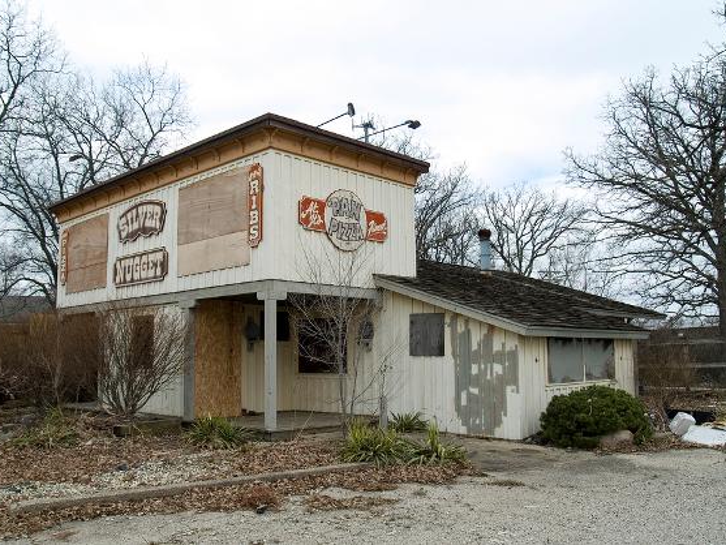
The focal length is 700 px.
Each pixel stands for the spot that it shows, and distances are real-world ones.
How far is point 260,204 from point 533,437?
6142 mm

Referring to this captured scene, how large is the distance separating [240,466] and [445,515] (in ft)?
11.1

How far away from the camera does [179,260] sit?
1415 centimetres

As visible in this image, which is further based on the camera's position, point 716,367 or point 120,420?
point 716,367

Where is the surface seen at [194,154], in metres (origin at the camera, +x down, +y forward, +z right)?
(-2.30, 13.54, -3.28)

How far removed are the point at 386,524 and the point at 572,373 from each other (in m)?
7.96

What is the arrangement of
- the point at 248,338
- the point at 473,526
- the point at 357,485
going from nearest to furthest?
the point at 473,526 → the point at 357,485 → the point at 248,338

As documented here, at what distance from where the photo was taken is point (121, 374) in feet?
39.9

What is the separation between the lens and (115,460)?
9.94m

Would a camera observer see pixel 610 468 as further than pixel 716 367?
No

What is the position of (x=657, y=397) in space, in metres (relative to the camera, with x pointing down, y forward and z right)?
(2.64, 15.04, 6.24)

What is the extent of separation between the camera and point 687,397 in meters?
17.9

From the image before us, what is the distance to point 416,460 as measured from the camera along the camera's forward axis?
30.7ft

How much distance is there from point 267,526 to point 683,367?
14.1 meters

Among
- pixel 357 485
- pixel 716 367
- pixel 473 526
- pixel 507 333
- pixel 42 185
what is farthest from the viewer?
pixel 42 185

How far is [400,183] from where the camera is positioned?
48.1ft

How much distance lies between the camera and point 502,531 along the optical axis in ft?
20.7

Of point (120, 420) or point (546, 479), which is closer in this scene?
point (546, 479)

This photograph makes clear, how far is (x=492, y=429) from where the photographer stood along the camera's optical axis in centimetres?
1224

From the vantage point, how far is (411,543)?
590cm

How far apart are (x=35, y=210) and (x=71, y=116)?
450cm

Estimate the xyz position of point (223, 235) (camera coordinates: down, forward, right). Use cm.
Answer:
(-69, 1297, -260)

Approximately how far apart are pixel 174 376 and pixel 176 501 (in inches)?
227
